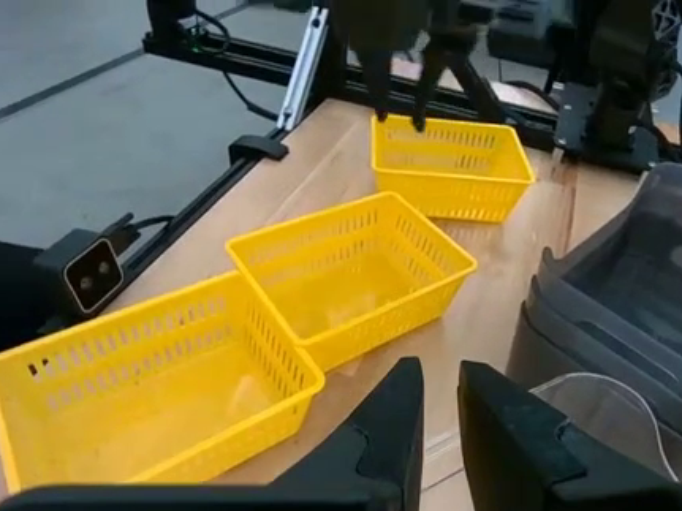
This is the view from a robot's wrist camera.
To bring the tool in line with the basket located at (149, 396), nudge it left.
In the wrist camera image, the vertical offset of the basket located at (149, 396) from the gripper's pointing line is 5 in down.
